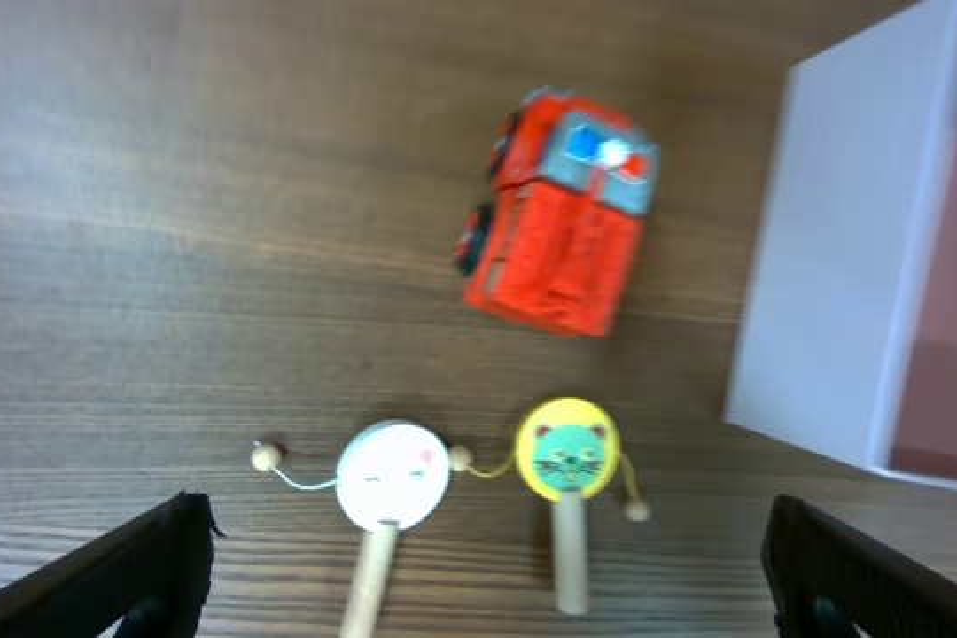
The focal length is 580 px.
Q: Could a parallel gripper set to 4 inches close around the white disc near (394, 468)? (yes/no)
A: Yes.
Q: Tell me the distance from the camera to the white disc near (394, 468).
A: 9.7 inches.
